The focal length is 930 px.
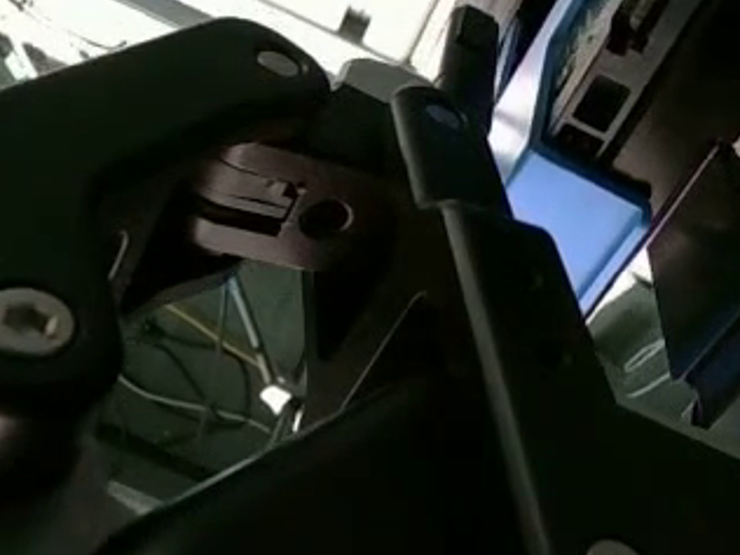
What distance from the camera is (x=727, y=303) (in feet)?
0.40

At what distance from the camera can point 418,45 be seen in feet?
0.97

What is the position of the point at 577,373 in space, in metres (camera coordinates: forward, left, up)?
(0.081, -0.018, -0.009)

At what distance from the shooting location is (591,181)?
13.0 centimetres

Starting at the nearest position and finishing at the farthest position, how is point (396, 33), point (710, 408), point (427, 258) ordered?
point (427, 258) → point (710, 408) → point (396, 33)

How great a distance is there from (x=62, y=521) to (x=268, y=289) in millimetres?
1441

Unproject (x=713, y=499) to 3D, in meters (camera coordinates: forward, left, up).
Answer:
(0.082, -0.031, -0.020)

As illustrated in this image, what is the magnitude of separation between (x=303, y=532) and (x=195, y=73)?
0.172ft

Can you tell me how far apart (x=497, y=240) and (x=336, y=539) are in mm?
35

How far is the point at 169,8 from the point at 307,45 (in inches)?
1.82

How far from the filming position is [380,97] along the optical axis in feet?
0.39

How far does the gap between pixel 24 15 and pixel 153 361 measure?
625 mm

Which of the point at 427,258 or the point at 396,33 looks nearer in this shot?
the point at 427,258

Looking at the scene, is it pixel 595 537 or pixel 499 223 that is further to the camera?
pixel 499 223

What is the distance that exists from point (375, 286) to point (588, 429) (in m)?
0.04

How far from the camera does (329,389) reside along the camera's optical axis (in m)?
0.11

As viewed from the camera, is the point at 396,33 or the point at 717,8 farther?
the point at 396,33

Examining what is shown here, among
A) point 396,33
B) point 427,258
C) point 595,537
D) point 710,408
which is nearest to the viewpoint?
point 595,537

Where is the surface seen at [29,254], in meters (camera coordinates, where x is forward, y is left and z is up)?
(0.076, 0.026, 0.002)

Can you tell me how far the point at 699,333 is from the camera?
12.6 cm

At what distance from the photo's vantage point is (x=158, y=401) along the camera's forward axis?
1.70 metres

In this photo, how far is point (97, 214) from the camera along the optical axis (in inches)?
3.29

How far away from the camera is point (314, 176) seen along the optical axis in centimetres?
10.6
